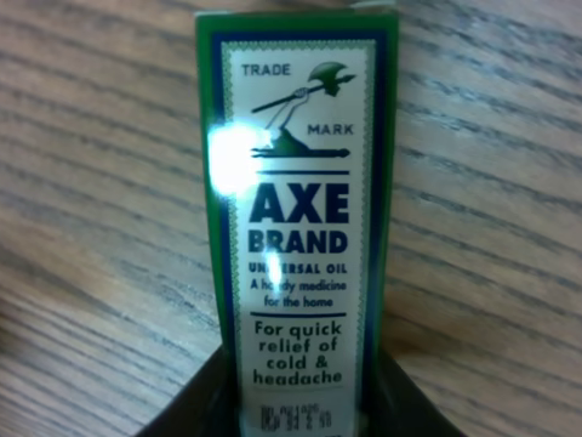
From the viewpoint of this photo, the spot at [258, 49] is 60 millimeters away.
The direct distance between the spot at [175, 327] and the spot at [258, 49] works out to 76 millimeters.
The spot at [27, 219] appears at a camera distance of 103 millimeters.
